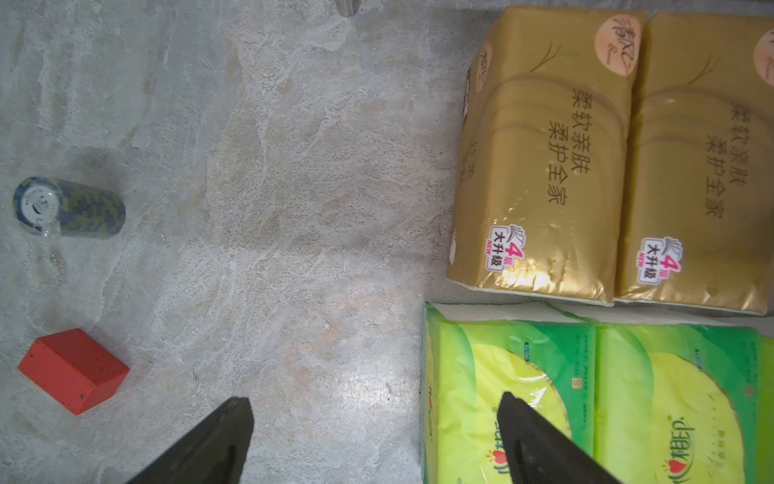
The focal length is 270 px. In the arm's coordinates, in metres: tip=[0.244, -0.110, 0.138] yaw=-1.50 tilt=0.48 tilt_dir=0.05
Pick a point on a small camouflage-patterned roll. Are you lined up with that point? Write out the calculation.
Small camouflage-patterned roll: pixel (57, 207)
Going straight down, the gripper lands at: (377, 316)
Offset right in the image ≈ -0.217 m
Offset up in the image ≈ 0.081 m
Image right, in the arm's axes = (cos(yaw), sin(yaw)) = (cos(-1.50), sin(-1.50)) = (0.071, -0.997)
Image up, in the arm's axes = (-sin(yaw), cos(yaw)) = (0.997, 0.071)
Move = offset right * image right + offset up * image up = -0.217 * (0.071, -0.997) + 0.081 * (0.997, 0.071) = (0.065, 0.222) m
New position = tip + move = (0.244, -0.110) + (0.065, 0.222) = (0.309, 0.112) m
Distance to move = sqrt(0.065^2 + 0.222^2) = 0.231 m
Lined up (within 0.02 m)? 0.231 >= 0.02, so no
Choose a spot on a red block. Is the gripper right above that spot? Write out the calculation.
Red block: pixel (71, 367)
Going straight down, the gripper lands at: (377, 316)
Offset right in the image ≈ -0.231 m
Offset up in the image ≈ -0.028 m
Image right, in the arm's axes = (cos(yaw), sin(yaw)) = (cos(-1.50), sin(-1.50)) = (0.071, -0.997)
Image up, in the arm's axes = (-sin(yaw), cos(yaw)) = (0.997, 0.071)
Move = offset right * image right + offset up * image up = -0.231 * (0.071, -0.997) + (-0.028) * (0.997, 0.071) = (-0.044, 0.228) m
New position = tip + move = (0.244, -0.110) + (-0.044, 0.228) = (0.200, 0.118) m
Distance to move = sqrt((-0.044)^2 + 0.228^2) = 0.232 m
Lined up (within 0.02 m)? 0.232 >= 0.02, so no
